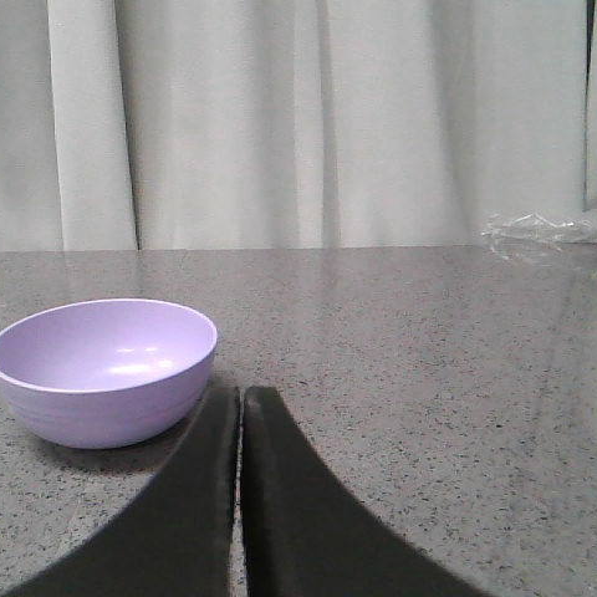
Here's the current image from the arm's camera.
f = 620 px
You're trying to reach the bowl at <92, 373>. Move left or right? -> left
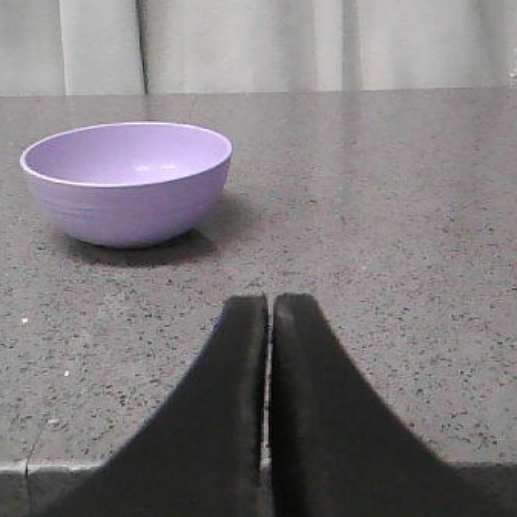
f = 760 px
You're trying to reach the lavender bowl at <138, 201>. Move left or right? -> left
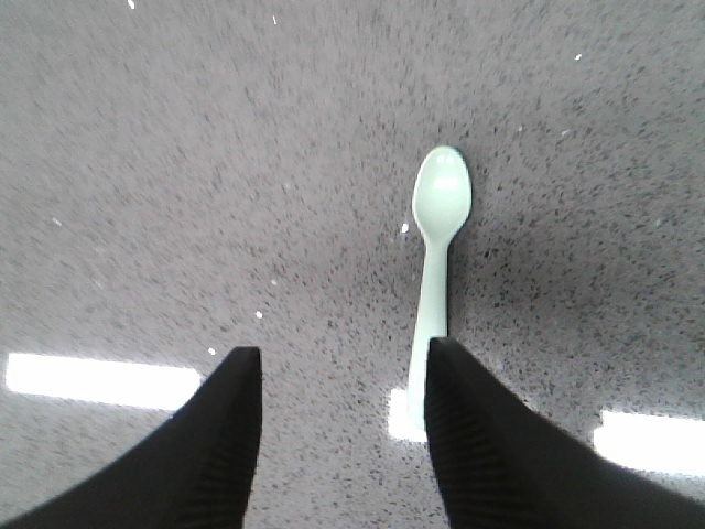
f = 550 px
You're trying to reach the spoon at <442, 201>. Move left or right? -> right
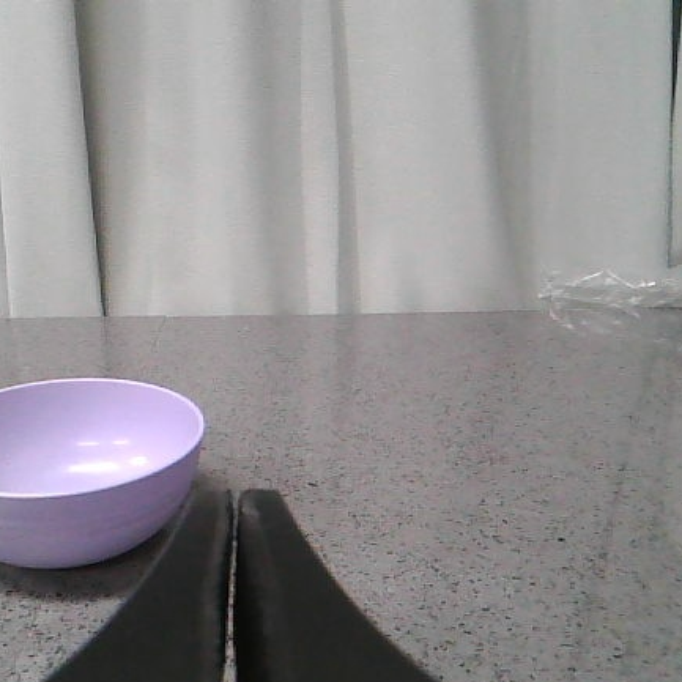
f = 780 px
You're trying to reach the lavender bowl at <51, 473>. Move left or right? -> left
